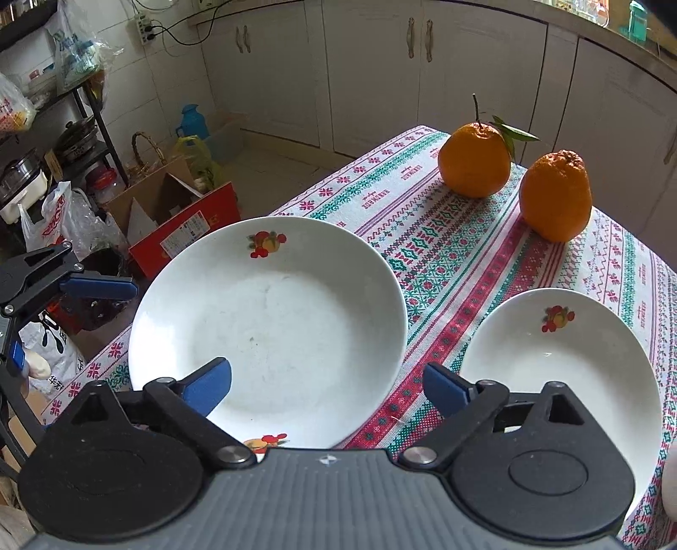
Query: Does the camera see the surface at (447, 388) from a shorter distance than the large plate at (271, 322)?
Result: yes
